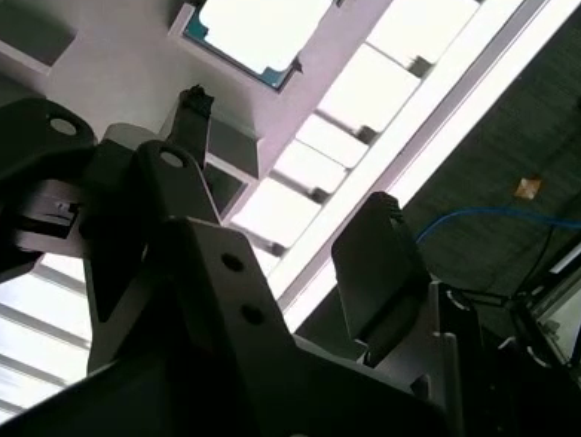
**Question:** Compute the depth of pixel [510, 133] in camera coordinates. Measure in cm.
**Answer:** Pixel [510, 133] sits about 116.1 centimeters away.

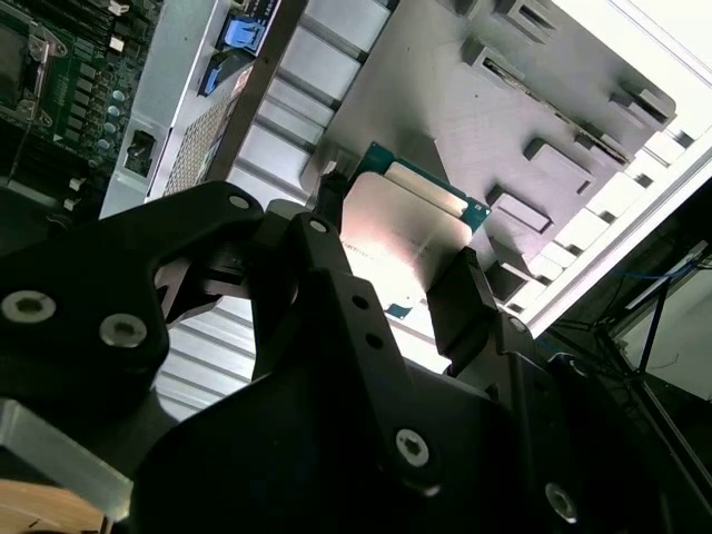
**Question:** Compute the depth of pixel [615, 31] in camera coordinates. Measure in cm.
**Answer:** Pixel [615, 31] sits about 30.1 centimeters away.

